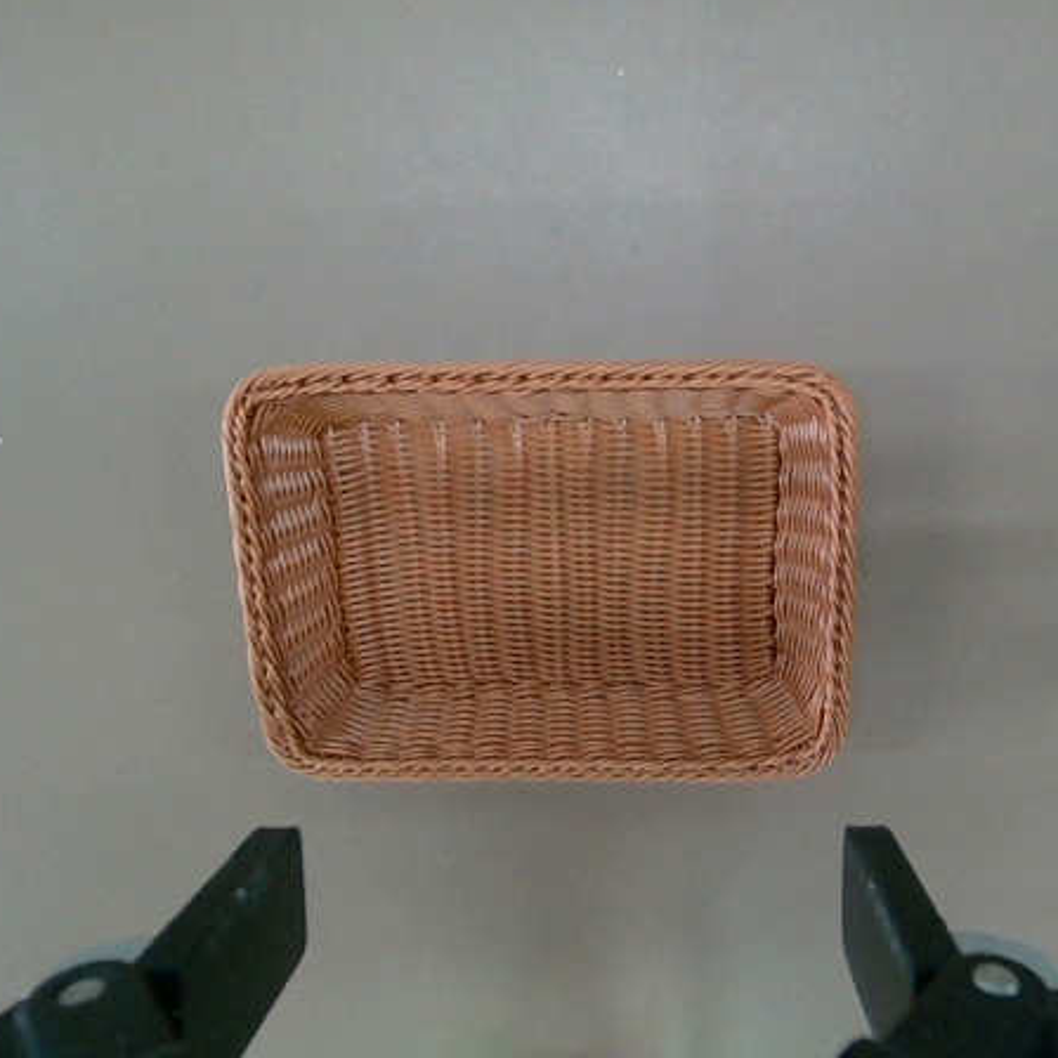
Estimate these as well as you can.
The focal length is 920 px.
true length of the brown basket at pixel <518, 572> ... 33.7 centimetres
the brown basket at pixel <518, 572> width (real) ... 23.5 centimetres
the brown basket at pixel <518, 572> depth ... 56.3 centimetres
